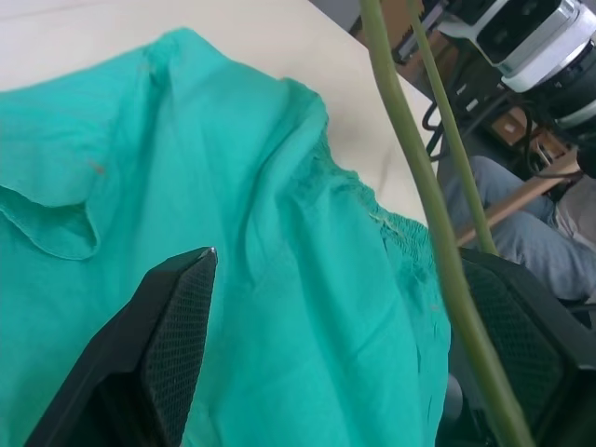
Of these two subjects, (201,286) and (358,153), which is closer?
(201,286)

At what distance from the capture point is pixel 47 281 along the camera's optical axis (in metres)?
0.164

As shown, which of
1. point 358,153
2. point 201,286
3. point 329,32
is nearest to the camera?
point 201,286

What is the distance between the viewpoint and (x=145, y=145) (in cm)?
22.4

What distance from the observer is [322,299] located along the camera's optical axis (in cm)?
22.5

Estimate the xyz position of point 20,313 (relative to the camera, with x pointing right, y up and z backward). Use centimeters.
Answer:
(-11.7, -3.6, -15.2)

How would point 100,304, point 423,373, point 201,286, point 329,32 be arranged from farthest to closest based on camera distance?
1. point 329,32
2. point 423,373
3. point 100,304
4. point 201,286

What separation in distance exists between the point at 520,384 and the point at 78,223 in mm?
188

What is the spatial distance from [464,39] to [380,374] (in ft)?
0.753

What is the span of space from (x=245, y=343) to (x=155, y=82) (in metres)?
0.191

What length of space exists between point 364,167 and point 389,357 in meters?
0.213

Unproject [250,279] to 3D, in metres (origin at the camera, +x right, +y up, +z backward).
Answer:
(-0.027, -0.030, -0.207)

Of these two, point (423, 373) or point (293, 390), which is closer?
point (293, 390)

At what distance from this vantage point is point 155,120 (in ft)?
0.763

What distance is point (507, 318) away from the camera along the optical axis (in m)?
0.075

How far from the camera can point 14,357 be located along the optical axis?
14.4 centimetres

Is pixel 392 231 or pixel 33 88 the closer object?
pixel 33 88

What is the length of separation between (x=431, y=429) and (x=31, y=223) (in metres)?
0.248

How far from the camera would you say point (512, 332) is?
2.89 inches

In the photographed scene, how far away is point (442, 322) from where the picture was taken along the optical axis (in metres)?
0.289

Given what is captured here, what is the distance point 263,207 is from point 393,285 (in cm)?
9.7

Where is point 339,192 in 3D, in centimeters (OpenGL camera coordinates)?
(3.1, 2.6, -27.7)

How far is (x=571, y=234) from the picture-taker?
94.1 cm
